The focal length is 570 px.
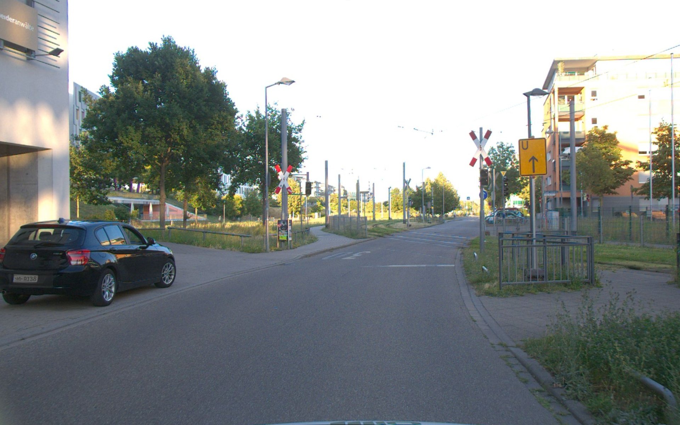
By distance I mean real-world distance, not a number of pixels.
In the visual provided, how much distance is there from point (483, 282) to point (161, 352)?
7.58 meters

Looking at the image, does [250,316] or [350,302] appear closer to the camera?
[250,316]

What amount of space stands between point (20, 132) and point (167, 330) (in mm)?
15259

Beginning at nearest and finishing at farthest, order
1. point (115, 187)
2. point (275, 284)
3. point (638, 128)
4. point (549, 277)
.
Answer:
point (549, 277) → point (275, 284) → point (115, 187) → point (638, 128)

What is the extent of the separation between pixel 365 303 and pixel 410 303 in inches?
32.1

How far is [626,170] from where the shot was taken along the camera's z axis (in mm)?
56209

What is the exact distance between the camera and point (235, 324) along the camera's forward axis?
8.57 metres

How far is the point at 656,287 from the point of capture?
36.3 feet

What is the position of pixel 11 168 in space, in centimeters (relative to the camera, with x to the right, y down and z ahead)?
(-1241, -146, 2124)

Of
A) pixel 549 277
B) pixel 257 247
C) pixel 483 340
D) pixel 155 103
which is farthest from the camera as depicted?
pixel 155 103

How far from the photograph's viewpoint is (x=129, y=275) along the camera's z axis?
1044 centimetres

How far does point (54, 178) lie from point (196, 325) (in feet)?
52.1

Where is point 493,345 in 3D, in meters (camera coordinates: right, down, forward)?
(1.83, 1.60, 7.04)

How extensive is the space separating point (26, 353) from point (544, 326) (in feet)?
21.9

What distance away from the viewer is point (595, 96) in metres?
61.7

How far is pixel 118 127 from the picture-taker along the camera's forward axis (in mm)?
29264

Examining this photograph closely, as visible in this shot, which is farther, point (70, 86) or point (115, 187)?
point (115, 187)

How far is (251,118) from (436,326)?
39.5m

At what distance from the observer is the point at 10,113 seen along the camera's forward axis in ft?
63.8

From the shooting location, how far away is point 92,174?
125 feet

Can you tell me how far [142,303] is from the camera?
10700 millimetres

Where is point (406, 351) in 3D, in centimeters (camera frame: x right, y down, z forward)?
(72, 160, 675)

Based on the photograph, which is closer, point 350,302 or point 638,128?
point 350,302
